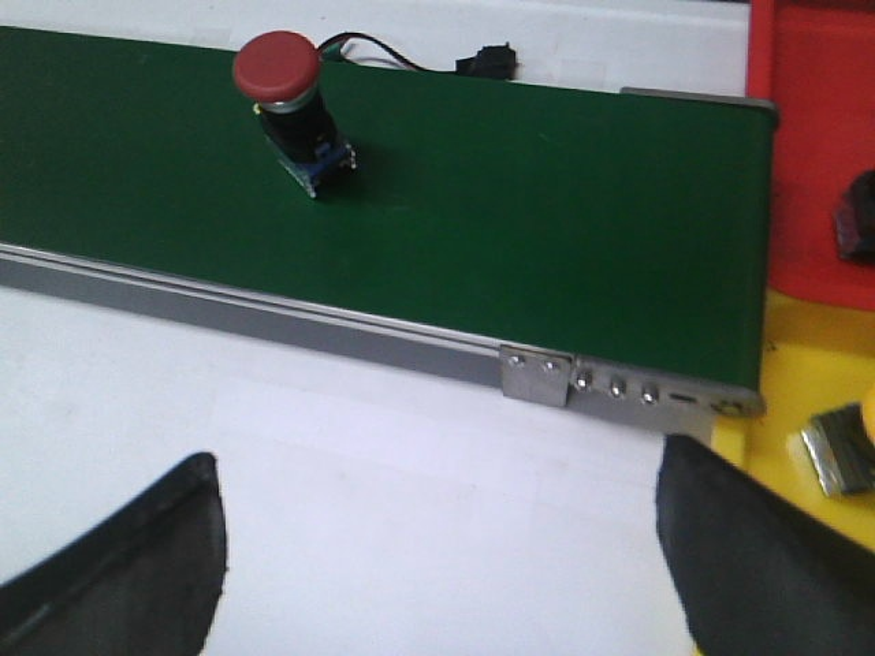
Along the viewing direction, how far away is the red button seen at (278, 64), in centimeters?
Approximately 27.3 centimeters.

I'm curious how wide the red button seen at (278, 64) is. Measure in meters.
Approximately 0.034 meters.

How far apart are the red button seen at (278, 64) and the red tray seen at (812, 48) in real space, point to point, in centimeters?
Approximately 35.6 centimeters.

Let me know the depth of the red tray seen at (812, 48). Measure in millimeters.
Approximately 438 millimeters.

